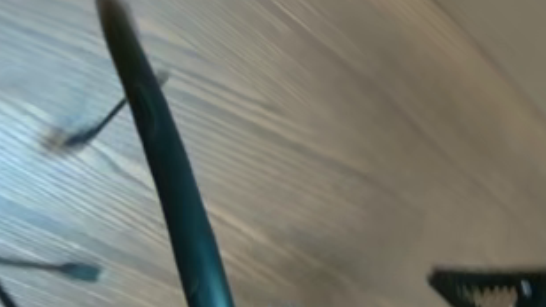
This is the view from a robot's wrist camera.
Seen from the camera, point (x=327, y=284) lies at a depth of 63.8 centimetres.
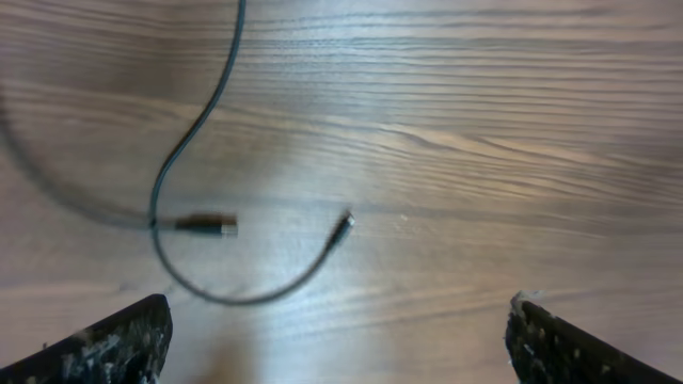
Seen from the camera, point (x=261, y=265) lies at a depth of 31.6 centimetres.
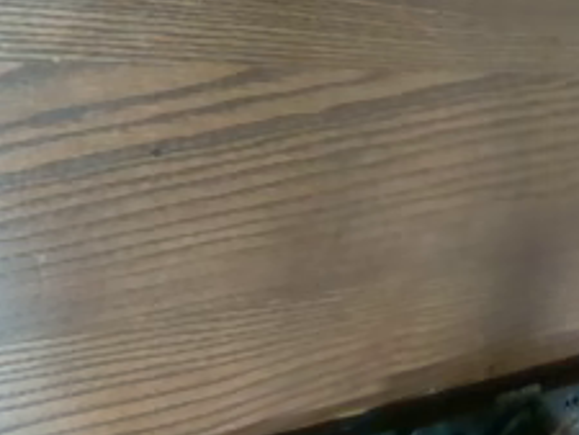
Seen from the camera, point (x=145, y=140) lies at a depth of 34.1 centimetres.
